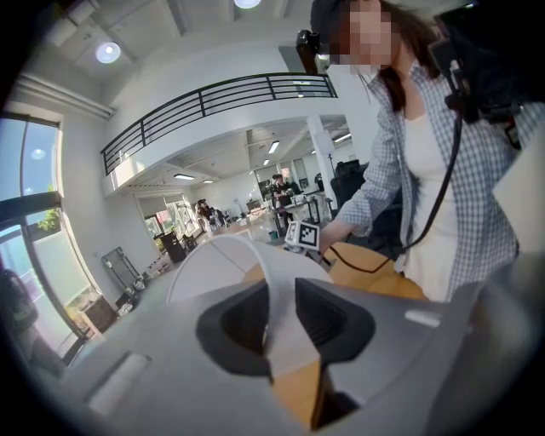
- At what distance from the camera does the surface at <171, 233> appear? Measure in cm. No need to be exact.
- 332 cm
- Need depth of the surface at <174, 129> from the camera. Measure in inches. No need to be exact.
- 73 in
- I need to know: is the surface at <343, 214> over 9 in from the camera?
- yes
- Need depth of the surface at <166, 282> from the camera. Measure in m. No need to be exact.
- 2.09 m
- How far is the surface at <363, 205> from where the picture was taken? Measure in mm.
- 354 mm
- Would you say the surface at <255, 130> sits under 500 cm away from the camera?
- yes
